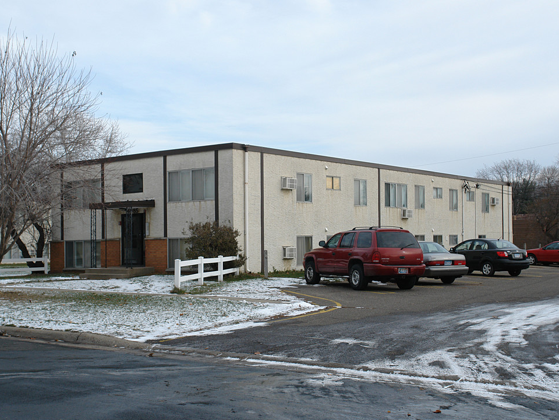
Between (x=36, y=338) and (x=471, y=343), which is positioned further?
(x=36, y=338)

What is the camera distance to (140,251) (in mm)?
25644

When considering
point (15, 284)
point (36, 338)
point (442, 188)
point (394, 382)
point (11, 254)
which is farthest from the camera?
point (11, 254)

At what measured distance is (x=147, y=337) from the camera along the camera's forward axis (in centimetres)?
1018

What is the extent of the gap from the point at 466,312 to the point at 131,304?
25.2ft

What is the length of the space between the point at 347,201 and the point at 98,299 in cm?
1491

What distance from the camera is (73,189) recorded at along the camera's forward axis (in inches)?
668

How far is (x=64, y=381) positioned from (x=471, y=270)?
20268 mm

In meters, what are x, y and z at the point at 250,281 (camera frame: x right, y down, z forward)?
(-0.98, 2.39, 19.61)

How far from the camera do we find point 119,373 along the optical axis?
23.6 feet

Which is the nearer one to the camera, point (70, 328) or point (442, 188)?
point (70, 328)

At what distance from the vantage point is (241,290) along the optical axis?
1715 cm

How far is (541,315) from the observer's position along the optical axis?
11.5 meters

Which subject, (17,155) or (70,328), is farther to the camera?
(17,155)

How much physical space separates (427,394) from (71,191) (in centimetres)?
1330

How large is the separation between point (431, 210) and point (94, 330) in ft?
83.0

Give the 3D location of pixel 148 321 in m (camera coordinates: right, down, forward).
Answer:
(-2.62, 2.21, 11.70)

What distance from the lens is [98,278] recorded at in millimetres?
23720

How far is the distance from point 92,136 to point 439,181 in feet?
72.1

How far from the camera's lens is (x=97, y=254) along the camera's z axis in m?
26.9

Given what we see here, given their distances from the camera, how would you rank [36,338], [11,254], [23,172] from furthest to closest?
[11,254]
[23,172]
[36,338]

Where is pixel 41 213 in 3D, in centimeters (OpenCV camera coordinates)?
(-634, 10, 1557)

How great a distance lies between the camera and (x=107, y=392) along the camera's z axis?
20.2 ft
